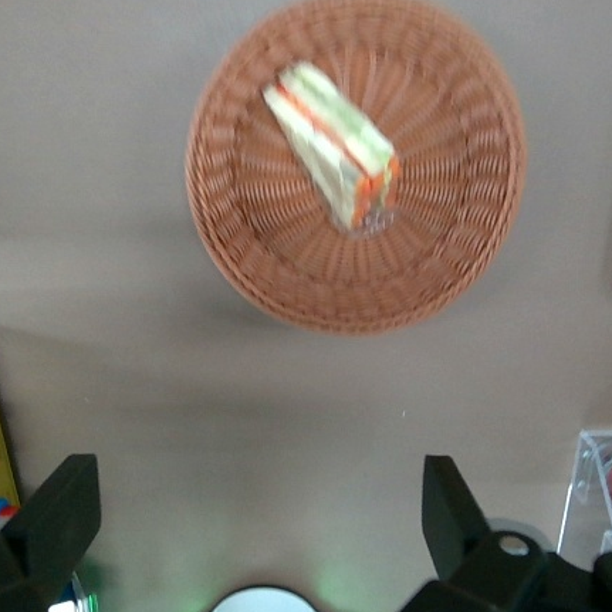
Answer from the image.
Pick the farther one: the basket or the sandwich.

basket

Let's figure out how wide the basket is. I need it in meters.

0.288

